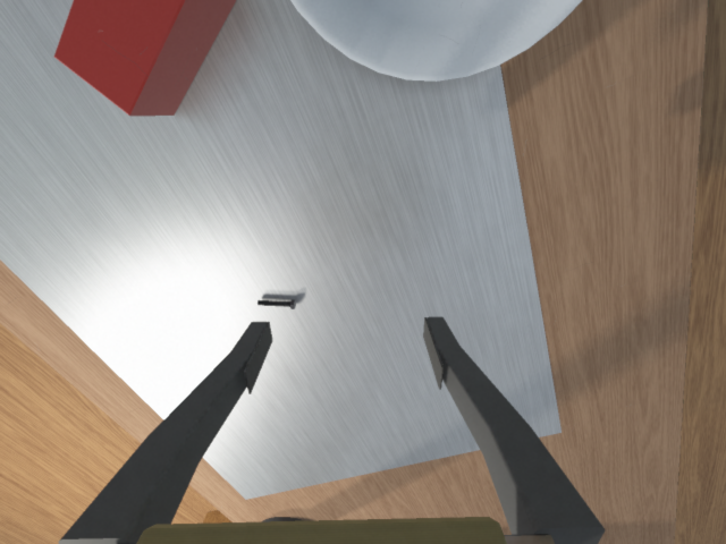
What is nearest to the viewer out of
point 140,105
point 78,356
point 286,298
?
point 140,105

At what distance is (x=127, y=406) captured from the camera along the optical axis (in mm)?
334

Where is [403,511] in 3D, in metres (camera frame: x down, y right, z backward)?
(0.329, 0.055, -0.420)

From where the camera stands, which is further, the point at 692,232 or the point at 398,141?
the point at 692,232

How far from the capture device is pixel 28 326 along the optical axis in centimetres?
28.7

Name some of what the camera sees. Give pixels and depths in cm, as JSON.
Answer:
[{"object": "bolt", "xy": [278, 304], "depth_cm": 26.1}, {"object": "box", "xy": [141, 49], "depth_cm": 15.0}]

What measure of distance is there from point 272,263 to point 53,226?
0.561 feet

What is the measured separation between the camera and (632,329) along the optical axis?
0.273m

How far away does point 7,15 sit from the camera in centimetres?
18.0

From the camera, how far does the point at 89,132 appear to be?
8.19 inches

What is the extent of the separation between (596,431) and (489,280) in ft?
0.789

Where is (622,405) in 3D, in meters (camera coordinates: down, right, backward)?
(0.138, 0.268, -0.317)

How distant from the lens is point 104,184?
22.4cm

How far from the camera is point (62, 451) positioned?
1.557 metres

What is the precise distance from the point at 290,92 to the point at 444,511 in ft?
1.702

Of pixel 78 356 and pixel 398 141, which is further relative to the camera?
pixel 78 356

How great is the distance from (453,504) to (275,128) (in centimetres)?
49.0

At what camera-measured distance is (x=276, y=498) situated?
0.411 metres
